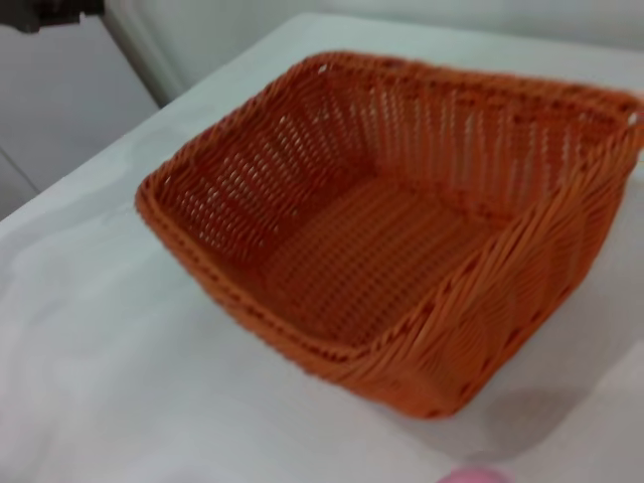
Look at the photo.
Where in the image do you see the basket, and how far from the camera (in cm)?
(404, 231), 42 centimetres
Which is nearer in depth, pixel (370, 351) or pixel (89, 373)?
Pixel (370, 351)
